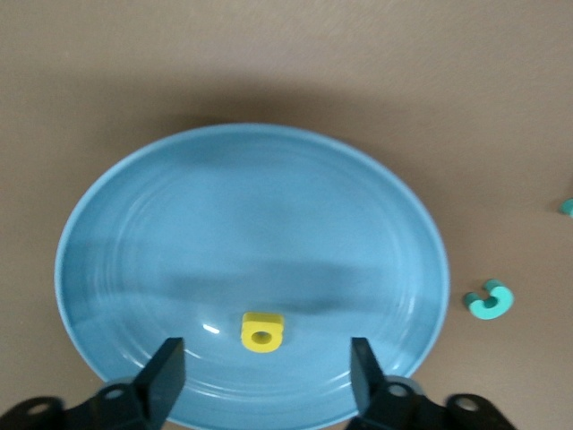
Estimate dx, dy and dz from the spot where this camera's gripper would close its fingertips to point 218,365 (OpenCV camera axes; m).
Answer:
(-0.034, 0.031, 0.054)

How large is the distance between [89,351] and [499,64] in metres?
0.248

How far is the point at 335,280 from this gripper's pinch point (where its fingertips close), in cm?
5.6

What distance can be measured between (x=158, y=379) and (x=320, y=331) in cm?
11.0

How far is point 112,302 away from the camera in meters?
0.188

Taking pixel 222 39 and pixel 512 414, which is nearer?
pixel 222 39

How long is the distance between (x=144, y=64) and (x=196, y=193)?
60 millimetres

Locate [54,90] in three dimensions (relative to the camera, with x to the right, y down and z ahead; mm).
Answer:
(-104, -57, 152)

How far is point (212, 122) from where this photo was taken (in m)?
0.161

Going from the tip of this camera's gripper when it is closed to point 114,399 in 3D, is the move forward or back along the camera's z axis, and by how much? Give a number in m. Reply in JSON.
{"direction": "back", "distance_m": 0.059}

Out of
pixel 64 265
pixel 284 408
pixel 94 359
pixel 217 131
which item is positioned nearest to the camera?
pixel 217 131

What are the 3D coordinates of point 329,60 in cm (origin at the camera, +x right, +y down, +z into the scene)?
(1.8, -6.9, 15.0)

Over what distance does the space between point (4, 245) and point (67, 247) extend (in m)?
0.055

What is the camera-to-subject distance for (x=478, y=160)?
0.172m

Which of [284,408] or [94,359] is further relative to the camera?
[284,408]

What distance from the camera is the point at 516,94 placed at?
0.520 feet

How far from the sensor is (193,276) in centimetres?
19.2

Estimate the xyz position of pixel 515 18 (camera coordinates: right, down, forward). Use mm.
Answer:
(95, -84, 145)

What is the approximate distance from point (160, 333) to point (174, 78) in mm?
142

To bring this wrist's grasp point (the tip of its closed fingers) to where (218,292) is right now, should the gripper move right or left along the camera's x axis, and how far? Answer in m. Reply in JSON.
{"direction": "left", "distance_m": 0.030}

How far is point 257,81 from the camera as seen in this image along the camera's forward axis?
15.3 centimetres

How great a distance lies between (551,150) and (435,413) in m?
0.143

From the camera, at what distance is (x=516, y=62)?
0.501ft

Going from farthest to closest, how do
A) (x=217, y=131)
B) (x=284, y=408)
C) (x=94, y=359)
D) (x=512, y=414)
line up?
(x=512, y=414), (x=284, y=408), (x=94, y=359), (x=217, y=131)

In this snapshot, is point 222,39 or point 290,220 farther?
point 290,220

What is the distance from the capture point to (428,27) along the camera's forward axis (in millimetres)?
146

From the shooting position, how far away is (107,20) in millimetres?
141
